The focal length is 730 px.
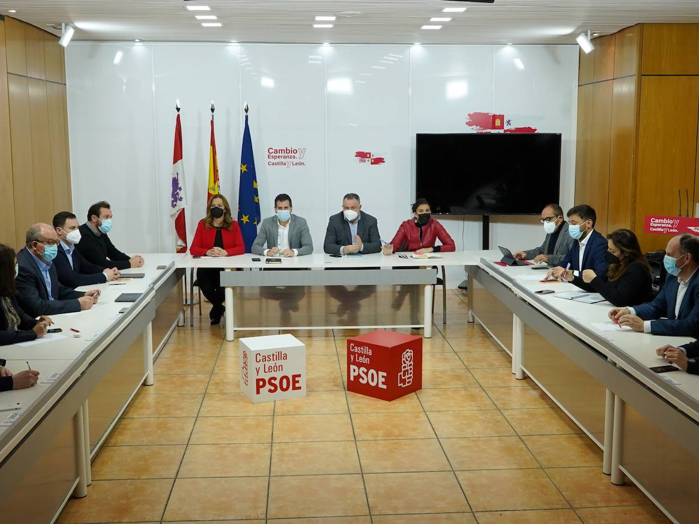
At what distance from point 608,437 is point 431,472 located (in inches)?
37.3

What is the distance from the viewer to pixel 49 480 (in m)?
3.15

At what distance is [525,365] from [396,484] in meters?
2.05

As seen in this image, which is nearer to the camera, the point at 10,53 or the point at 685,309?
the point at 685,309

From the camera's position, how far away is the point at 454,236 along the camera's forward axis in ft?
29.6

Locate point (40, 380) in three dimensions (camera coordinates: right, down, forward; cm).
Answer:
(-134, 51, 316)

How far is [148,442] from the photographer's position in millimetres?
4359

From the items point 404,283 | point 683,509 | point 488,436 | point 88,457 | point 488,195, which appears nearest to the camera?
point 683,509

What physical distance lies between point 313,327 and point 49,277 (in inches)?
107

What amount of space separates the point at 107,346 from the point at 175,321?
2897 mm

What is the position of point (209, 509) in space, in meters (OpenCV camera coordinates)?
(-0.67, 1.18, 3.49)

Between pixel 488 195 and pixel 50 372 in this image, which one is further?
pixel 488 195

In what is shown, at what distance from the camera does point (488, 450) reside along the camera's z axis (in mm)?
4209

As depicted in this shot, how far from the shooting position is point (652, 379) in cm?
325

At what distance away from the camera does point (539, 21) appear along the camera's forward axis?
7.10 metres

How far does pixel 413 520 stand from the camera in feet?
11.1

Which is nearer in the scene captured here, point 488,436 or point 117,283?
point 488,436

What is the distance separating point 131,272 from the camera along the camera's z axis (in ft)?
20.0

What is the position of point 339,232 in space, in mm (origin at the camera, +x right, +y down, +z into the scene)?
(-97, -297, 7266)

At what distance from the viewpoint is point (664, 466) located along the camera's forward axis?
3256mm

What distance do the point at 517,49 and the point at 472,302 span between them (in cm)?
329

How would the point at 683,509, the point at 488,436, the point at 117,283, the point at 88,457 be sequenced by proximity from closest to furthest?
the point at 683,509 → the point at 88,457 → the point at 488,436 → the point at 117,283

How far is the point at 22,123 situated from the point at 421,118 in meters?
4.34
